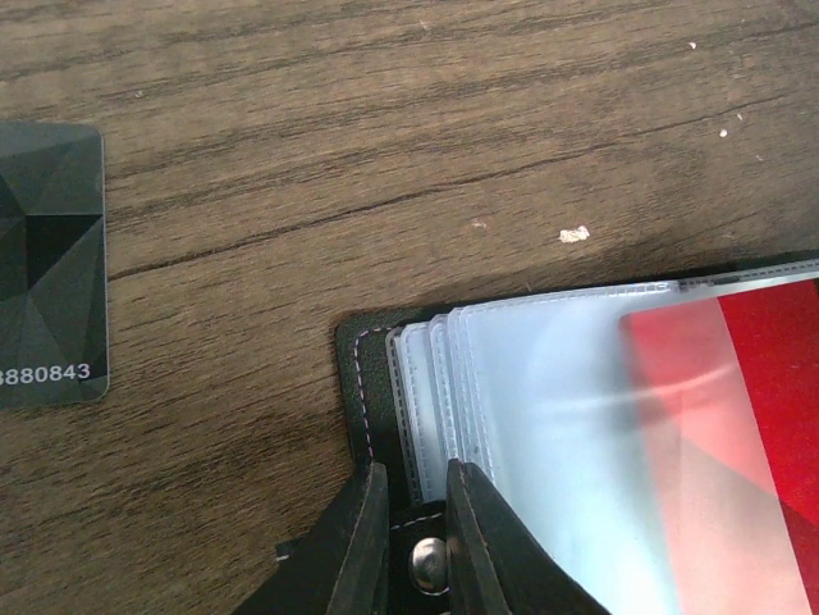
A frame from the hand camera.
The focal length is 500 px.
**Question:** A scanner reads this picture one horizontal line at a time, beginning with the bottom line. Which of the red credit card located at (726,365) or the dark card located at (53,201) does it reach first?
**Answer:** the red credit card

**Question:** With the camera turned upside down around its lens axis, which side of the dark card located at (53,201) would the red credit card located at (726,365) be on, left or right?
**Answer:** left

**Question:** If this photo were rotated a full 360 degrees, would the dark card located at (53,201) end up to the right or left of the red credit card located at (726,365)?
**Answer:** left

